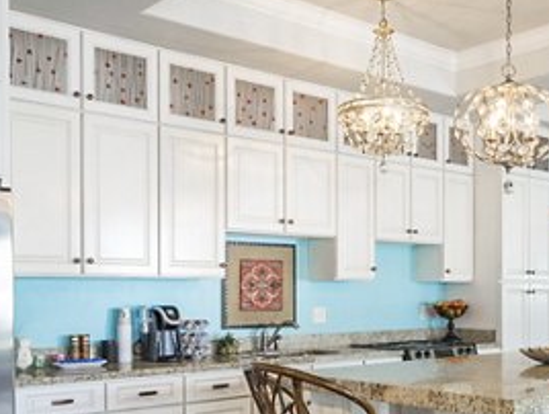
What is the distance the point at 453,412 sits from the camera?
2.46 metres

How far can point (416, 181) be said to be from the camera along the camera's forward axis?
19.3 feet

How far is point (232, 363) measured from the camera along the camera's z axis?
15.0 feet

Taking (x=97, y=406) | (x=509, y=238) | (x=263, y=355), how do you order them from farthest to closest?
(x=509, y=238) → (x=263, y=355) → (x=97, y=406)

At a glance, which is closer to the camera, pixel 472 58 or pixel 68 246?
pixel 68 246

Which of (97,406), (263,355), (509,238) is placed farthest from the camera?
(509,238)

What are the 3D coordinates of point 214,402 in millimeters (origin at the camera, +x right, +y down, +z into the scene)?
(-346, 1127, 4465)

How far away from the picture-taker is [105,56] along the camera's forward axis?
465 centimetres

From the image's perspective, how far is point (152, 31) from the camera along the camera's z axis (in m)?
4.56

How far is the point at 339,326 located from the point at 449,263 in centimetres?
104

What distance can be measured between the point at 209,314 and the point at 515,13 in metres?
2.74

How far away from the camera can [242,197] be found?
5018 mm

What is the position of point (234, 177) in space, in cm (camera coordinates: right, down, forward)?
(-23, -17, 499)

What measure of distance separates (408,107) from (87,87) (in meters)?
1.77

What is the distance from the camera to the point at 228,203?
496 centimetres

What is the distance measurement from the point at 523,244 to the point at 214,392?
118 inches

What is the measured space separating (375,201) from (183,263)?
1.60 meters

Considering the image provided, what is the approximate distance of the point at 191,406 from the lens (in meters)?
4.39

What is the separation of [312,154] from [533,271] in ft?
7.32

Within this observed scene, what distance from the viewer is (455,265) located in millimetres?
6032

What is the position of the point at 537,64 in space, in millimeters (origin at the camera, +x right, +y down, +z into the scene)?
(1768, -963, 5137)

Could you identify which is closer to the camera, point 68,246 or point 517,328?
point 68,246

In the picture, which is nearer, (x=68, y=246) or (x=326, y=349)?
(x=68, y=246)
